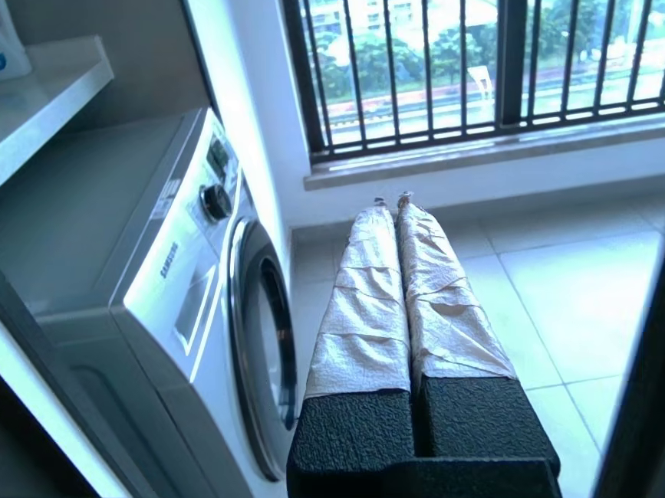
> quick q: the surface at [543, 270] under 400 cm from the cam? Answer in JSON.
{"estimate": true}
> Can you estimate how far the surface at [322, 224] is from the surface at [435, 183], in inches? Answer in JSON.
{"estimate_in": 18.7}
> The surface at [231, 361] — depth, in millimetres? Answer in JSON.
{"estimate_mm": 754}
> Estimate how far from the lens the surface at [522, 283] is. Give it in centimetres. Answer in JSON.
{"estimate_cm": 173.9}
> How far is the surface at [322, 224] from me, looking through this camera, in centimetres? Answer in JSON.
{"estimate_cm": 200.3}
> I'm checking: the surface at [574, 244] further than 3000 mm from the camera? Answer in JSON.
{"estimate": false}
